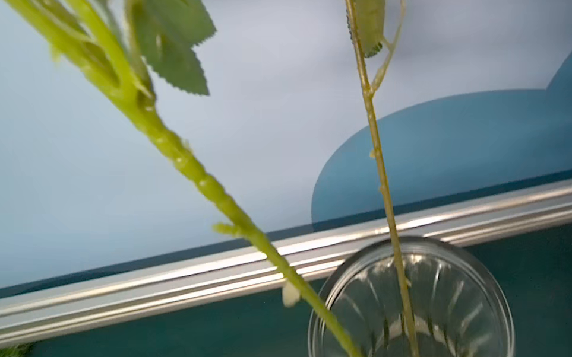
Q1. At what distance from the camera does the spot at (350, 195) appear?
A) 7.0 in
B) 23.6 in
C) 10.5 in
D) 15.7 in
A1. D

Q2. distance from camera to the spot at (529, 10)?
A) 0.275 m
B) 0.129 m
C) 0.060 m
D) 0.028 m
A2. A

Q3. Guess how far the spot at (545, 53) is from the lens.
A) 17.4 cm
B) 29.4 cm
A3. B

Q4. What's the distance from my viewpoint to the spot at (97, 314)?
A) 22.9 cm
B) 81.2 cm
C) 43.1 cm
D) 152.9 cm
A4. C

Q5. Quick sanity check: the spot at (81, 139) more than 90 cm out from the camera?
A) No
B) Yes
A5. A

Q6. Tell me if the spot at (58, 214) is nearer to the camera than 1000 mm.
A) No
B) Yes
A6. B

